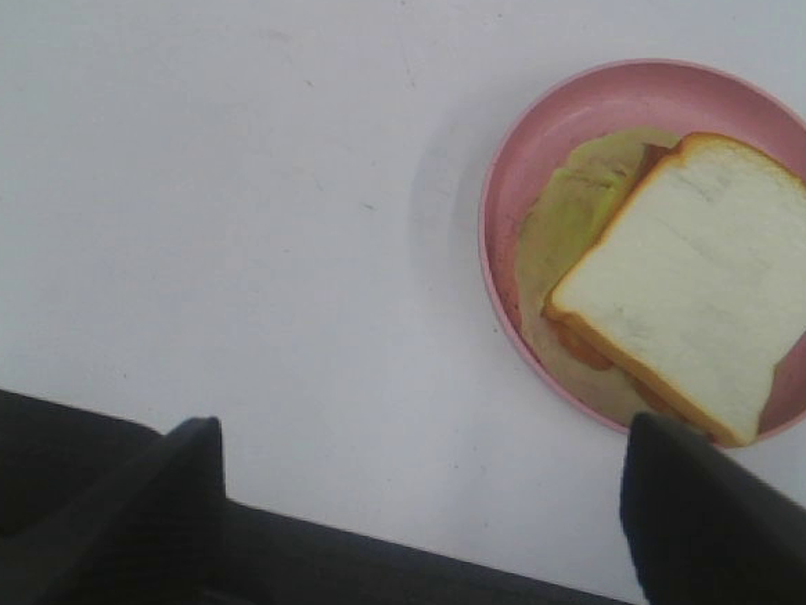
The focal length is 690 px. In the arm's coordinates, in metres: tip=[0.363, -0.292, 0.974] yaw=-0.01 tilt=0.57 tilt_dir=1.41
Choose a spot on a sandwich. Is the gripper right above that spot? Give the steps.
Sandwich: at (694, 299)
Spot straight below the gripper: (369, 436)
Offset right in the image ≈ 0.150 m
Offset up in the image ≈ 0.066 m
Image right, in the arm's axes = (cos(yaw), sin(yaw)) = (cos(-0.01), sin(-0.01)) = (1.000, -0.010)
Image up, in the arm's axes = (-sin(yaw), cos(yaw)) = (0.010, 1.000)
Move = offset right × image right + offset up × image up = 0.150 × (1.000, -0.010) + 0.066 × (0.010, 1.000) = (0.151, 0.065) m
New position = tip + move = (0.363, -0.292) + (0.151, 0.065) = (0.514, -0.227) m
Distance to move = √(0.151² + 0.065²) = 0.164 m
Lined up (within 0.02 m)? 0.164 ≥ 0.02, so no
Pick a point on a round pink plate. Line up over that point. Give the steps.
Round pink plate: at (515, 188)
Spot straight below the gripper: (369, 436)
Offset right in the image ≈ 0.079 m
Offset up in the image ≈ 0.135 m
Image right, in the arm's axes = (cos(yaw), sin(yaw)) = (cos(-0.01), sin(-0.01)) = (1.000, -0.010)
Image up, in the arm's axes = (-sin(yaw), cos(yaw)) = (0.010, 1.000)
Move = offset right × image right + offset up × image up = 0.079 × (1.000, -0.010) + 0.135 × (0.010, 1.000) = (0.080, 0.134) m
New position = tip + move = (0.363, -0.292) + (0.080, 0.134) = (0.443, -0.158) m
Distance to move = √(0.080² + 0.134²) = 0.156 m
Already lined up (within 0.02 m)? 0.156 ≥ 0.02, so no
